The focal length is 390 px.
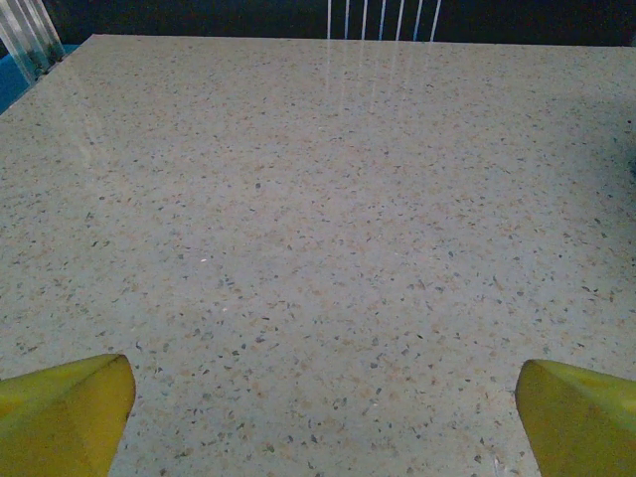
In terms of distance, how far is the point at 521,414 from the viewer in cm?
9.2

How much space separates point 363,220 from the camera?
23.2 centimetres

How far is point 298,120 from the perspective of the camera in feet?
1.004

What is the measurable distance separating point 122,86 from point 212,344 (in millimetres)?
277

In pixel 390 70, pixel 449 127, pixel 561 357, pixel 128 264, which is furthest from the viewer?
pixel 390 70

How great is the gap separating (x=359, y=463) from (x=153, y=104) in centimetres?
30.5

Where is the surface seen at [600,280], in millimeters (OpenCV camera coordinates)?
(150, 23, 204)

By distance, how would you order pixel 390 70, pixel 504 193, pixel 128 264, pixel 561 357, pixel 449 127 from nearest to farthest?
pixel 561 357, pixel 128 264, pixel 504 193, pixel 449 127, pixel 390 70

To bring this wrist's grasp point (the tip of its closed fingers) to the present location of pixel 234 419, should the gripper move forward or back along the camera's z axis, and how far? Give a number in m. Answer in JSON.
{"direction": "forward", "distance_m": 0.063}

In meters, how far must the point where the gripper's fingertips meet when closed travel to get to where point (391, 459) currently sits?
0.079

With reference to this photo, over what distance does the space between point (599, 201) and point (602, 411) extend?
0.748 ft

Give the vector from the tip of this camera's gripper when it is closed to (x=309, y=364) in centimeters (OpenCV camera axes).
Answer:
(-0.5, 2.2, 7.9)

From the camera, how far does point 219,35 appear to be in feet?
1.391

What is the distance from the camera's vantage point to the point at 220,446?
150mm

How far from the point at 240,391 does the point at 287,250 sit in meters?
0.079

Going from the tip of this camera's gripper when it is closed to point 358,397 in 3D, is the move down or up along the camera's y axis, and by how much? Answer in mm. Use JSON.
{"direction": "down", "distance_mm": 33}

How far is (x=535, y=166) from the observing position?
0.881ft

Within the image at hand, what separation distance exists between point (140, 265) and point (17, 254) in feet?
0.237

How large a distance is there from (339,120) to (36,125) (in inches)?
9.37

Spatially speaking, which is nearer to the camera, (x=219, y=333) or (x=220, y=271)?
(x=219, y=333)

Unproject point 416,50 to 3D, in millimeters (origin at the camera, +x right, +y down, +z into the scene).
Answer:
(102, -194, 397)

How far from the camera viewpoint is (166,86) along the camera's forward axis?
0.343 metres

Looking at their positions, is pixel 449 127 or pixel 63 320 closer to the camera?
pixel 63 320

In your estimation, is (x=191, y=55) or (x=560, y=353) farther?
(x=191, y=55)

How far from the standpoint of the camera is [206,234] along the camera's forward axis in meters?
0.224

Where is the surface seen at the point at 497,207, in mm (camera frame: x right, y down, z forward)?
(112, -19, 240)

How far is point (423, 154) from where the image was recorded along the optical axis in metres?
0.276
